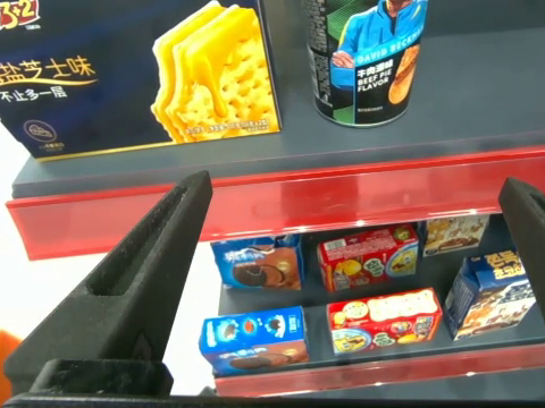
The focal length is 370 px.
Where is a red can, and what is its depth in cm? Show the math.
Position in the image: (369, 256)
Edges: (321, 267), (418, 246)
Span in the image = sqrt((418 - 321)**2 + (267 - 246)**2) = 99 px
Real span ~ 16.1 cm
Distance from the camera = focal length * real span / span in the image = 370 * 16.1 / 99 = 60.2 cm
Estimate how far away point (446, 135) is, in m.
0.26
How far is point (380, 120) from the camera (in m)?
0.27
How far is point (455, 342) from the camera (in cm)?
56.8
